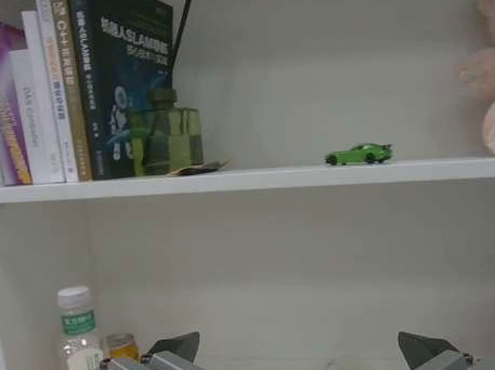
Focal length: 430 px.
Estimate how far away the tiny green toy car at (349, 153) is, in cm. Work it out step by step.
Actual size ≈ 8.2 cm
Edge pixels: (325, 155), (392, 152)
Size in the image = √((392 − 325)² + (155 − 152)²) = 67 px
Depth = focal length × actual size ÷ size in the image = 430 × 8.2 ÷ 67 = 52.6 cm
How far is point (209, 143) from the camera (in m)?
0.712
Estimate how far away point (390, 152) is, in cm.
51.3
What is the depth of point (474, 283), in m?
0.700
